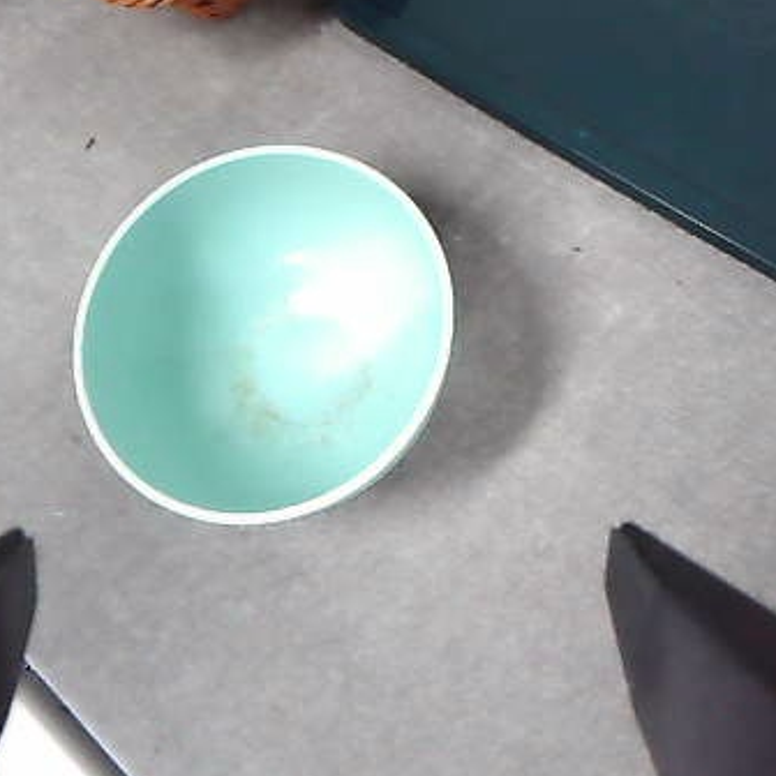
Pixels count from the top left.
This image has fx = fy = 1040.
Which way, up or down in its own camera frame, should the end effector shift to point directly at the glossy black tray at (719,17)?
=> Up
Say whether the glossy black tray is left of the gripper. (Y/N)
=> N
How far forward along the tool axis does the glossy black tray sit relative to the gripper's fingertips (cm)?
=> ~26.9 cm
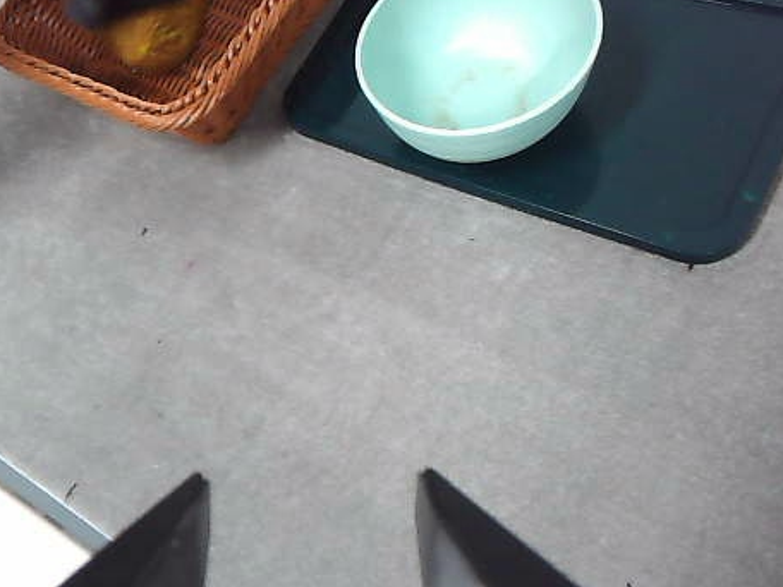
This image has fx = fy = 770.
Which way, up or down in its own camera frame, should the end effector shift to point directly at the plate at (708,127)?
=> Up
Say whether the plate at (708,127) is left of the gripper. (Y/N)
=> N
How far forward along the tool axis does the plate at (708,127) sit relative to the gripper's fingertips (cm)?
=> ~29.2 cm
